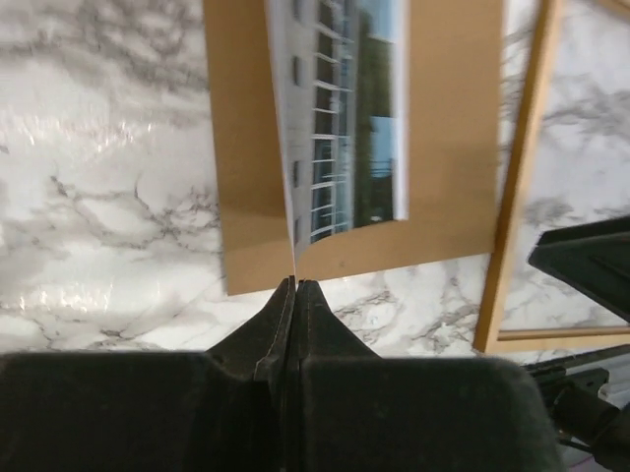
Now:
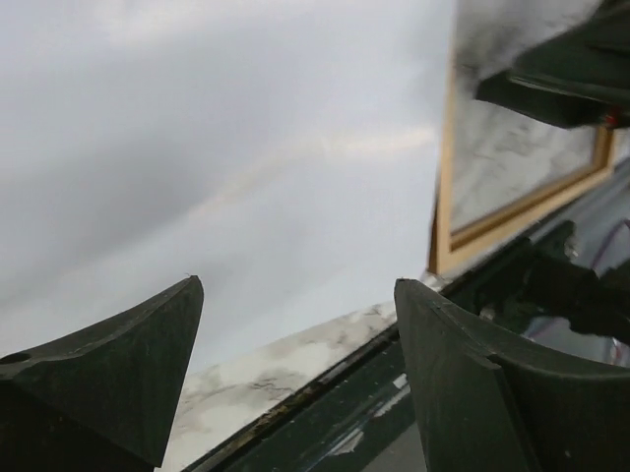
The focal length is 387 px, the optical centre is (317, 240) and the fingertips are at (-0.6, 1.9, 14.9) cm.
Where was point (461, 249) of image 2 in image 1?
[505, 342]
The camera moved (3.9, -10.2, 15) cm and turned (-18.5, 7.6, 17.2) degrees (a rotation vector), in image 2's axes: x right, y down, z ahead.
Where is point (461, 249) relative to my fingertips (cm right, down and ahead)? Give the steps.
Same point in image 1: (505, 342)
Lens distortion: small
With the camera's turn undone = (505, 342) rotated by (18.5, -7.6, -17.2) degrees = (446, 166)
Parallax in y = 166 − 249 = -83 px
Pixels from centre = 166 − 240 = -74 px
Depth = (focal length × move down − pixels from centre × move ahead) / parallax = (387 × (-10.2) − (-74) × 15) / (-83) = (-3947.4 − (-1110)) / (-83) = -2837.4 / (-83) = 34.2 cm
Right of the camera = (x − centre x) × depth / focal length = (461 − 317) × 34.2 / 387 = 12.7 cm
Down from the camera = (y − centre y) × depth / focal length = (249 − 240) × 34.2 / 387 = 0.8 cm
Offset = (right, down, depth) − fingertips = (12.7, 0.8, 34.2) − (-0.6, 1.9, 14.9) = (13.3, -1.1, 19.3) cm
If I closed now, would that point be between the fingertips? no
